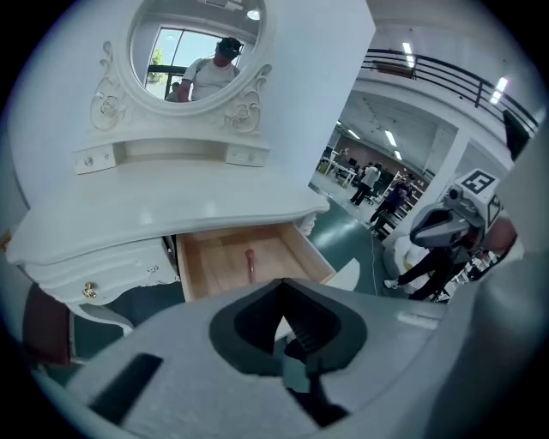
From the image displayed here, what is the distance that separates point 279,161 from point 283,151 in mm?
67

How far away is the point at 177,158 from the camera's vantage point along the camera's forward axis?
0.37 m

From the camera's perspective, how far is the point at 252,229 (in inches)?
17.10

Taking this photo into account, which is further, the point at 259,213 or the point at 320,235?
the point at 320,235

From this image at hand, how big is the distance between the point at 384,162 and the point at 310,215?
5823 millimetres

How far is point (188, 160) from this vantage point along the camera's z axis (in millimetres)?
380

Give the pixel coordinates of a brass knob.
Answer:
(88, 289)

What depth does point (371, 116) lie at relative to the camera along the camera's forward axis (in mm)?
2873

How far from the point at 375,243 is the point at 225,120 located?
9.285ft

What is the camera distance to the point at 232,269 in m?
0.31

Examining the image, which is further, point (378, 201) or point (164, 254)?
point (378, 201)

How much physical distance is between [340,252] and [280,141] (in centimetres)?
156.4

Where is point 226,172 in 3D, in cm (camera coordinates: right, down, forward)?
(-16.9, -15.4, 39.6)

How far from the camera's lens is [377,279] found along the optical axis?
1373 millimetres

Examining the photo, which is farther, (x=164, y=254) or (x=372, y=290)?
(x=372, y=290)

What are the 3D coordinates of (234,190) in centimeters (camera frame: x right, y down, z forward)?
(-11.3, -7.6, 33.0)

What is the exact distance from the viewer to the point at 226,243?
14.22 inches

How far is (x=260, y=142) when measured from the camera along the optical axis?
50.8 cm
